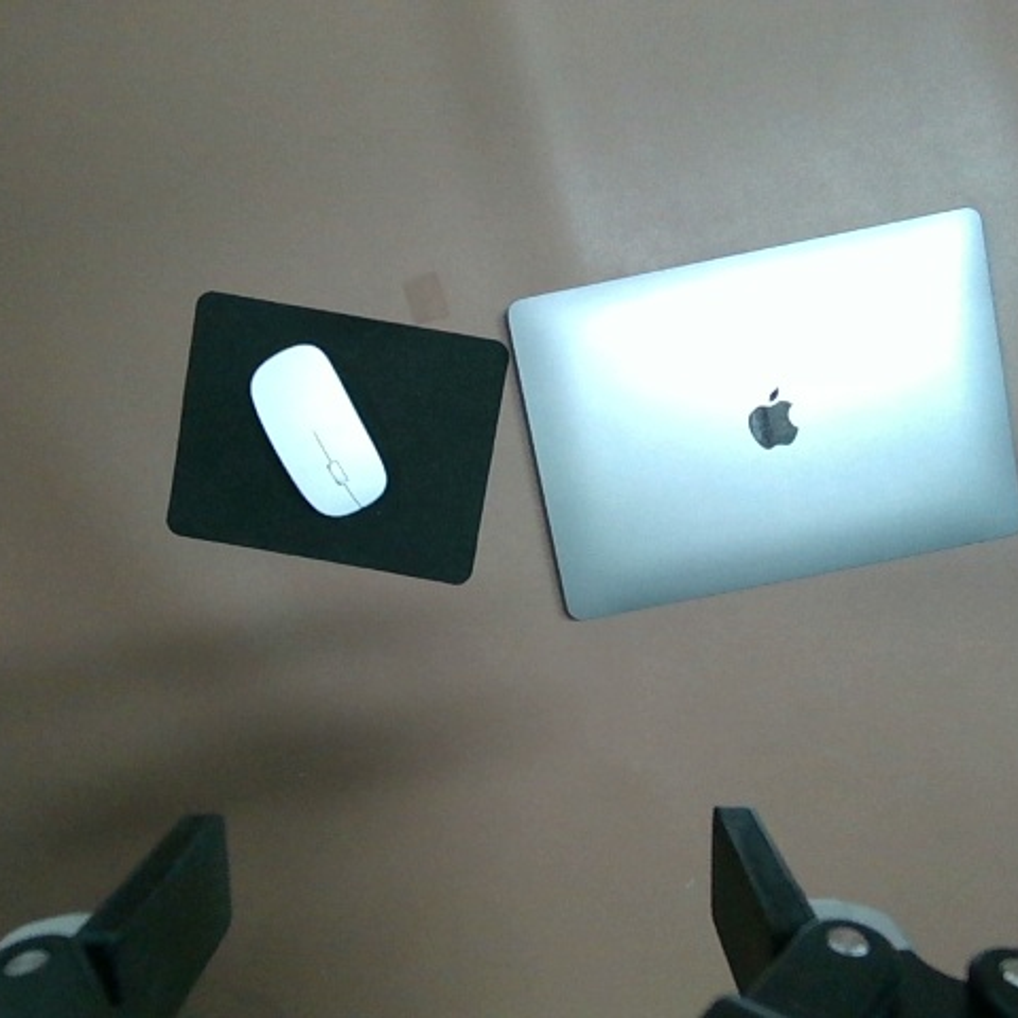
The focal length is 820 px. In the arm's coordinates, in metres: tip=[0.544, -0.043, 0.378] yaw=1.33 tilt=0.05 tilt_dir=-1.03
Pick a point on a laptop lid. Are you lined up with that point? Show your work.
Laptop lid: pixel (785, 412)
Going straight down, the gripper lands at: (531, 541)
Gap right in the image ≈ 0.166 m
Gap up in the image ≈ 0.081 m
Image right, in the arm's axes = (cos(yaw), sin(yaw)) = (cos(1.33), sin(1.33)) = (0.238, 0.971)
Image up, in the arm's axes = (-sin(yaw), cos(yaw)) = (-0.971, 0.238)
Move = gap right * image right + gap up * image up = 0.166 * (0.238, 0.971) + 0.081 * (-0.971, 0.238) = (-0.039, 0.180) m
Goal = tip + move = (0.544, -0.043) + (-0.039, 0.180) = (0.505, 0.137) m
Length of the move = sqrt((-0.039)^2 + 0.180^2) = 0.184 m
Lined up (within 0.02 m)? 0.184 >= 0.02, so no
